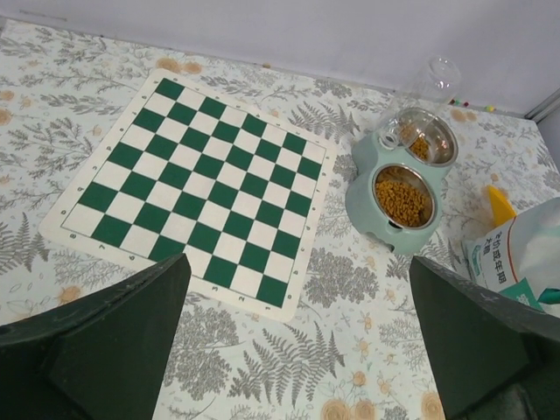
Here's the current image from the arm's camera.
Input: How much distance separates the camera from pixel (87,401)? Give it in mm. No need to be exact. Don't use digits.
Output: Eighty-two millimetres.
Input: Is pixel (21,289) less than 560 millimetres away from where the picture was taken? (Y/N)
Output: Y.
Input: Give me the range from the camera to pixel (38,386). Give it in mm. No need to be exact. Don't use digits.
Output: Sixty-seven millimetres.
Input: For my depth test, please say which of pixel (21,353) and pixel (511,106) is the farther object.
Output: Pixel (511,106).
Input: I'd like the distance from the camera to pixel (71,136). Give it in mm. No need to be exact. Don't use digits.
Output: Five hundred forty millimetres.
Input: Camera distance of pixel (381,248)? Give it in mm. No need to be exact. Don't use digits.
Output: Five hundred ninety-six millimetres.
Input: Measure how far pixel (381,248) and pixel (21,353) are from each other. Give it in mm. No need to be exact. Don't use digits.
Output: Five hundred seventy-three millimetres.
